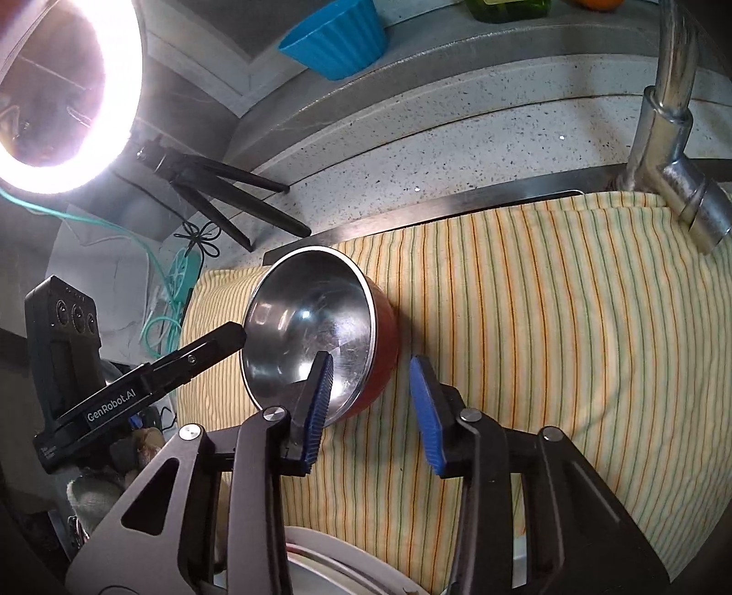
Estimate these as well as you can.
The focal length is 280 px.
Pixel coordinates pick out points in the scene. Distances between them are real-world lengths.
1. How long would a straight line from the spot at pixel (573, 252) to the spot at pixel (288, 122) be?
29.5cm
2. How much is the distance from the spot at pixel (255, 102) to the spot at pixel (263, 397)?
39.8cm
3. what depth is the spot at pixel (204, 415) at
28.1cm
4. Tell me the distance from the viewpoint to the spot at pixel (255, 102).
32.8cm
